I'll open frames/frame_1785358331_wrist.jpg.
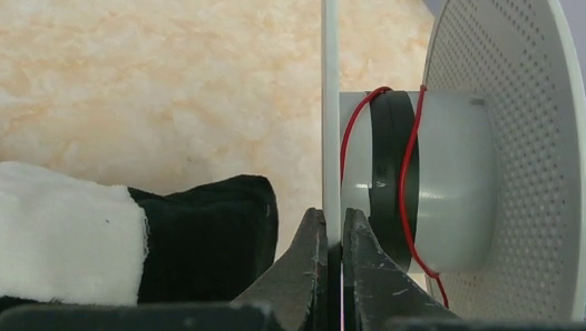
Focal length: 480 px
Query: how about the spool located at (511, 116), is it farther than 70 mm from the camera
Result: yes
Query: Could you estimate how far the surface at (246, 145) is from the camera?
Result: 467 mm
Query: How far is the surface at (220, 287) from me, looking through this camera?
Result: 256 mm
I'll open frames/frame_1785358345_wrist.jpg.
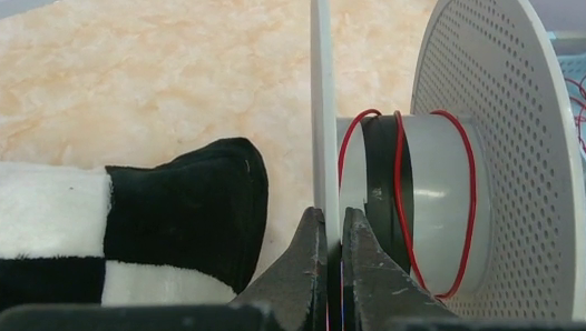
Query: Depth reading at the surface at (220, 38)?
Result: 529 mm
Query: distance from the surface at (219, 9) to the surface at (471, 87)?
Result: 421 mm
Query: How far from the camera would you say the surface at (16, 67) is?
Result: 459 mm
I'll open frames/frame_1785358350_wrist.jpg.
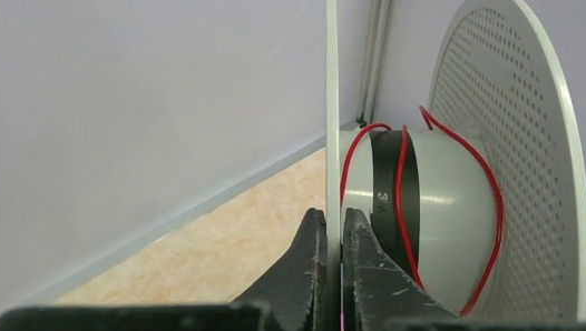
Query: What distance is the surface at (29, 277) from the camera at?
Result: 663 mm
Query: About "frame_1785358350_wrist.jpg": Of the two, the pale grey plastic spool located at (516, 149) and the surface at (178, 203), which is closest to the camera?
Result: the pale grey plastic spool located at (516, 149)
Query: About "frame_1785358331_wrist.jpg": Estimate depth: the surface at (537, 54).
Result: 141 mm
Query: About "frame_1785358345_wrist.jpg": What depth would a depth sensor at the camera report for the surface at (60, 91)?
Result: 455 mm
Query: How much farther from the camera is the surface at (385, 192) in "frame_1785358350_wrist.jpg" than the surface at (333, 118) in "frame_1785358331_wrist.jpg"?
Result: 48 mm
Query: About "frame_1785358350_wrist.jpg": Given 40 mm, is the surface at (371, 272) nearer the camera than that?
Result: no
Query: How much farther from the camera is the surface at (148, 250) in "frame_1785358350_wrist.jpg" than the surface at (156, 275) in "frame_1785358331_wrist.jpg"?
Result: 491 mm
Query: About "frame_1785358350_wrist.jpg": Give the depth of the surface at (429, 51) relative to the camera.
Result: 846 mm
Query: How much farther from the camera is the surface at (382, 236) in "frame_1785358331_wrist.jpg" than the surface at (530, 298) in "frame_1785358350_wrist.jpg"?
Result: 37 mm
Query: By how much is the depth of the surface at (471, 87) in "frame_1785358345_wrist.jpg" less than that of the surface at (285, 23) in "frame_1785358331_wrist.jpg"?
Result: 377 mm
